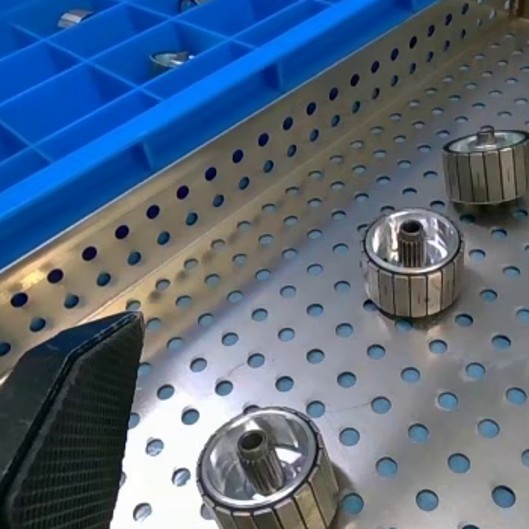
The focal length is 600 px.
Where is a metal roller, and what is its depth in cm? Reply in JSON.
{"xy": [266, 475], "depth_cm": 15.0}
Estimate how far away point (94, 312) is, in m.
0.24
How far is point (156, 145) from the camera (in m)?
0.23
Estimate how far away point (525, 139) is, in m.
0.22
